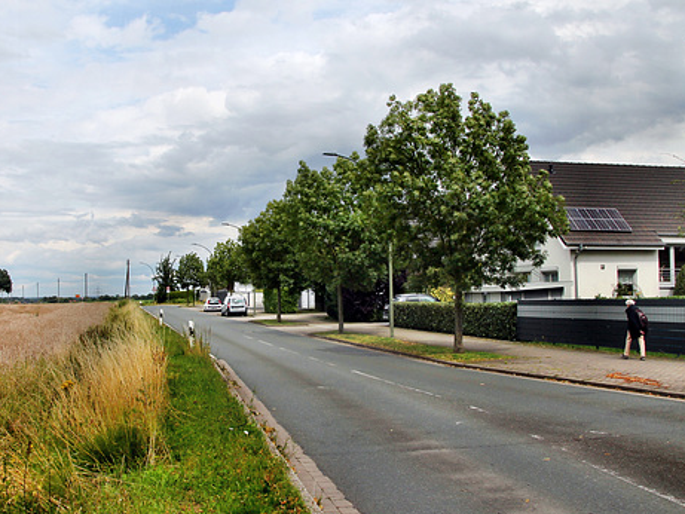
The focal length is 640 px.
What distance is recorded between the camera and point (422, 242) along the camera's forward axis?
2021cm

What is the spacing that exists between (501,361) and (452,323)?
11.3 metres

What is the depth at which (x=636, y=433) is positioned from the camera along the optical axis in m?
8.75

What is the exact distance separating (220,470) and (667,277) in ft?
118

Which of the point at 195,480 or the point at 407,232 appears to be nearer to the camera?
the point at 195,480

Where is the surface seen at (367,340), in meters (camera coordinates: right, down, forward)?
(1.00, 3.41, 25.88)

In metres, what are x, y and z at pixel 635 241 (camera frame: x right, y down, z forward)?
(15.44, -0.81, 35.16)

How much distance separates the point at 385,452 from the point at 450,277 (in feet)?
41.4

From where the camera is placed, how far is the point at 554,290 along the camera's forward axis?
115ft

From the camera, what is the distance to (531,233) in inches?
751

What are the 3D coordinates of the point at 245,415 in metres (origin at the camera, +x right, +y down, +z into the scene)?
(-1.33, 2.17, 8.60)

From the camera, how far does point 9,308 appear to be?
1465 inches

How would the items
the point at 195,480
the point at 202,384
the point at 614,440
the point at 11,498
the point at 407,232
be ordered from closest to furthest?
the point at 11,498 < the point at 195,480 < the point at 614,440 < the point at 202,384 < the point at 407,232

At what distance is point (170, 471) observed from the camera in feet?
18.4

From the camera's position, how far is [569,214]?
35476mm

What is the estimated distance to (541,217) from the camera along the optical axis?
740 inches

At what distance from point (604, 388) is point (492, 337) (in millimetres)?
12950

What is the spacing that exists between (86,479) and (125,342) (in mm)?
6528

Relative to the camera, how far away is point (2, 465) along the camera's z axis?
15.9 ft

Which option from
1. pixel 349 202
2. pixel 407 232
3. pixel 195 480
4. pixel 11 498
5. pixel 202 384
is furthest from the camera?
pixel 349 202

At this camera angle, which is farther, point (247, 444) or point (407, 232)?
point (407, 232)

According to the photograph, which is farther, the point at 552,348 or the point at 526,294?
the point at 526,294

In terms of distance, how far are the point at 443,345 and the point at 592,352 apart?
521 centimetres
